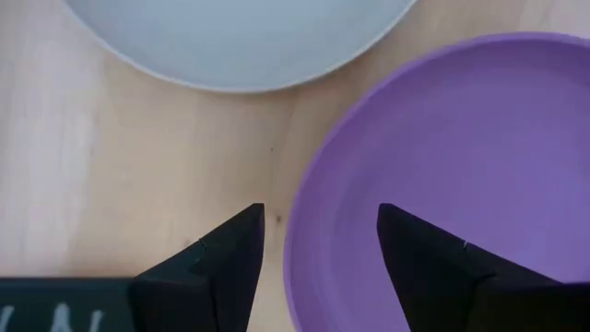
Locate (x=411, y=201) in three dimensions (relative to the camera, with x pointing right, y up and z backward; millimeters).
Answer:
(55, -16, -144)

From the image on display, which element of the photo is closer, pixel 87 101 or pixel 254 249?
pixel 254 249

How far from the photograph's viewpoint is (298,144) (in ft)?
0.461

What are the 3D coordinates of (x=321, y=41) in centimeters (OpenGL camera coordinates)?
(1.1, 5.8, -13.4)

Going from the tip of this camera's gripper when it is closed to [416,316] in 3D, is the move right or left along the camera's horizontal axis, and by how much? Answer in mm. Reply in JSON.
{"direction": "right", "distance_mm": 24}

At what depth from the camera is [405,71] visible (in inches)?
5.04

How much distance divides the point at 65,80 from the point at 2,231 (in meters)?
0.083

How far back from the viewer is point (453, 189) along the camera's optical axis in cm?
14.3

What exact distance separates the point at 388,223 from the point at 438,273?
0.031 meters

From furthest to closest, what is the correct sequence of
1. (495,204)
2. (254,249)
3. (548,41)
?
1. (495,204)
2. (548,41)
3. (254,249)

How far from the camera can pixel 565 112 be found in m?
0.138

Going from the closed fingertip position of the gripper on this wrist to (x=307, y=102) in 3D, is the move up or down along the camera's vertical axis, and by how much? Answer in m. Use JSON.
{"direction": "up", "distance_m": 0.050}

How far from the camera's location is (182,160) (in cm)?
14.2

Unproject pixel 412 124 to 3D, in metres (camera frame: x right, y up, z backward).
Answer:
(0.054, 0.021, -0.139)

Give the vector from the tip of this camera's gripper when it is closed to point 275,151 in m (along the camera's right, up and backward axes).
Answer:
(-0.021, 0.027, -0.031)

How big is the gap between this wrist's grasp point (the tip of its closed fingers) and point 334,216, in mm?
36

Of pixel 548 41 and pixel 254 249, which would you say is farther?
pixel 548 41

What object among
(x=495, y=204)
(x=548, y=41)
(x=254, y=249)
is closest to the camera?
(x=254, y=249)

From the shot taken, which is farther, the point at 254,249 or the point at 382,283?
the point at 382,283

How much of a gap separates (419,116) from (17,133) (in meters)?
0.190

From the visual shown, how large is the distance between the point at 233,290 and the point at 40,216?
135 mm

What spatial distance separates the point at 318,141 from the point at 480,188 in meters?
0.082

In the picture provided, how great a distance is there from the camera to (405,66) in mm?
128

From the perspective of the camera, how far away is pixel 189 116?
0.456ft

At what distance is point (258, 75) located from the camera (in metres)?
0.136

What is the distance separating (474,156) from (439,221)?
3.5 centimetres

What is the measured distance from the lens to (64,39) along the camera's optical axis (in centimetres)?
13.5
